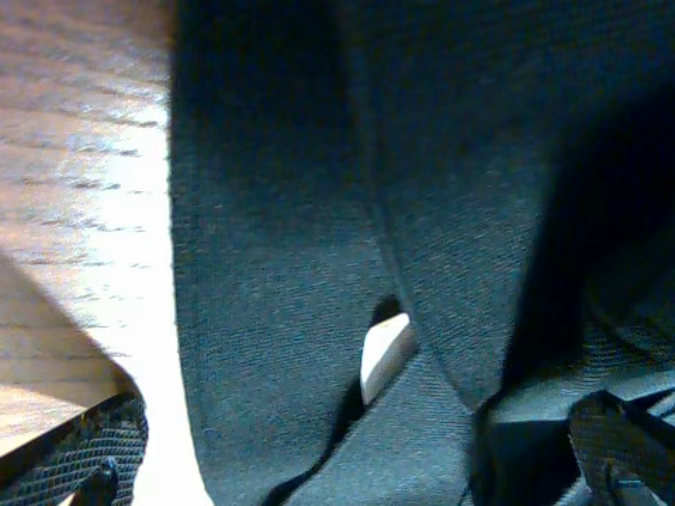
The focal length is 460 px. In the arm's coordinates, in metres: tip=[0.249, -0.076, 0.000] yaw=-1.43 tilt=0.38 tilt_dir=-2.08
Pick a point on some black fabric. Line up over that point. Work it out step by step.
Black fabric: at (492, 160)
Spot straight below the gripper: (342, 373)
Gap right in the image ≈ 0.025 m
Gap up in the image ≈ 0.051 m
Image right, in the arm's axes = (cos(yaw), sin(yaw)) = (cos(-1.43), sin(-1.43)) = (0.140, -0.990)
Image up, in the arm's axes = (-sin(yaw), cos(yaw)) = (0.990, 0.140)
Move = gap right × image right + gap up × image up = 0.025 × (0.140, -0.990) + 0.051 × (0.990, 0.140) = (0.054, -0.018) m
Goal = tip + move = (0.249, -0.076) + (0.054, -0.018) = (0.303, -0.094) m
Length of the move = √(0.054² + (-0.018)²) = 0.057 m
Lined up before moving (within 0.02 m)? 0.057 ≥ 0.02, so no
